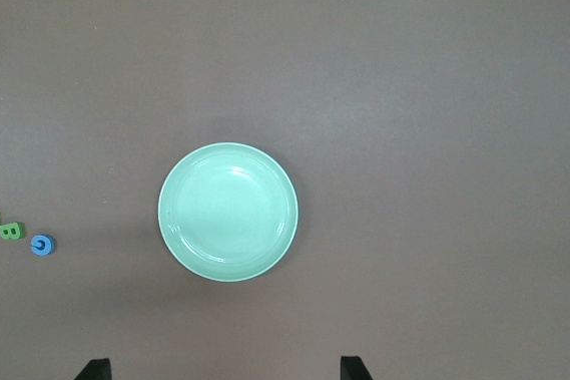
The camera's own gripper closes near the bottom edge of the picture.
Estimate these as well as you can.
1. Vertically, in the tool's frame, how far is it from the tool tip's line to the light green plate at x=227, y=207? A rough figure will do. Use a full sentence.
In the gripper's own frame, the light green plate at x=227, y=207's up/down displacement from the approach line is 4 cm up.
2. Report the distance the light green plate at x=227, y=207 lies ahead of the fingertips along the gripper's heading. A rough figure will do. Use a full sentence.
The fingertips would draw level with the light green plate at x=227, y=207 after a forward move of 41 cm.
